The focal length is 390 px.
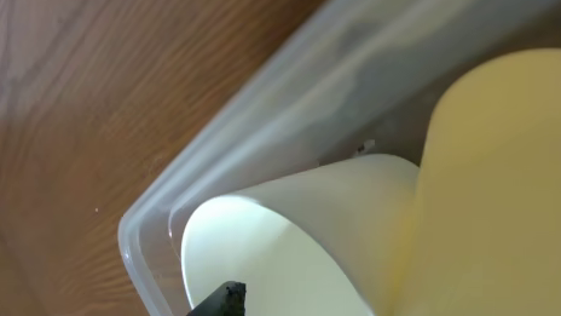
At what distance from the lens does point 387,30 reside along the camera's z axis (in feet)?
0.509

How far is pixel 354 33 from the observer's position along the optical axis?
0.165 metres

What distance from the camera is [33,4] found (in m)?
0.341

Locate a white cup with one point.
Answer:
[291, 262]

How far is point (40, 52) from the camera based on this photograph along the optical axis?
36.3 cm

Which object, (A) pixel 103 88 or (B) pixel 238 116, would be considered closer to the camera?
(B) pixel 238 116

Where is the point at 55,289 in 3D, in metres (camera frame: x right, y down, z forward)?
(-0.312, 0.184, 0.574)

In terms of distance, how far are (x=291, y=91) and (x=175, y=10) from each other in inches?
3.60

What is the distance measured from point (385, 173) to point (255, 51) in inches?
4.03

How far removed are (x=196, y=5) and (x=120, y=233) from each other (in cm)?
23.6

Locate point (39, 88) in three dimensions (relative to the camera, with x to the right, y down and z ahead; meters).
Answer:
(-0.223, -0.064, 0.389)

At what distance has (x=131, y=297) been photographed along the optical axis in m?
0.411

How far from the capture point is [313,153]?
200 millimetres

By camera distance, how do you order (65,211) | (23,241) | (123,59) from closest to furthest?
(123,59)
(65,211)
(23,241)

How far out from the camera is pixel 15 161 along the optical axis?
501 millimetres

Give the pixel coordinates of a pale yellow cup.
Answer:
(547,212)

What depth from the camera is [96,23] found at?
0.291 metres

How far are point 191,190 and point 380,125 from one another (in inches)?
6.14

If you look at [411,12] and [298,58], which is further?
[298,58]
